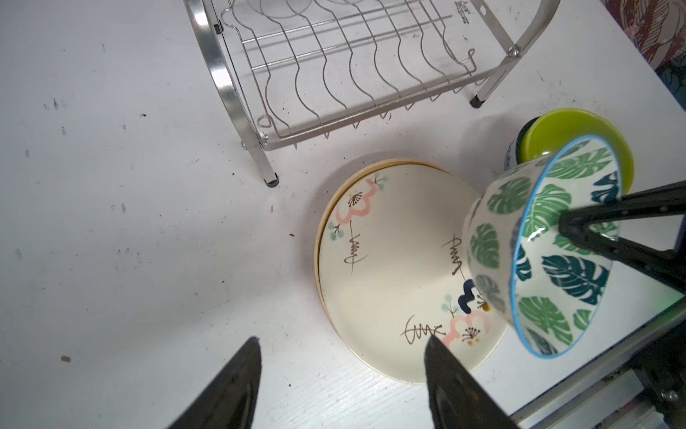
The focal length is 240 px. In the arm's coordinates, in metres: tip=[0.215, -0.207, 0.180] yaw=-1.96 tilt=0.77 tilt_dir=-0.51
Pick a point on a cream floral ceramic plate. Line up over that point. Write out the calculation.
Cream floral ceramic plate: at (390, 267)
Where the gripper would land: (322, 313)
Offset right in the picture ~ 0.070 m
Offset up in the picture ~ 0.040 m
Picture right, in the arm's axes = (cos(yaw), sin(yaw)) = (cos(-1.96), sin(-1.96)) = (-0.379, -0.925)
Picture up, in the arm's axes = (-sin(yaw), cos(yaw)) = (0.925, -0.379)
Move = offset right * picture right + offset up * picture up = 0.070 * (-0.379, -0.925) + 0.040 * (0.925, -0.379) = (0.010, -0.080) m
New position = tip + move = (0.215, -0.207) + (0.010, -0.080) = (0.225, -0.287) m
Distance to move = sqrt(0.010**2 + (-0.080)**2) = 0.081 m
Lined up before the move (within 0.02 m)? 0.081 >= 0.02, so no
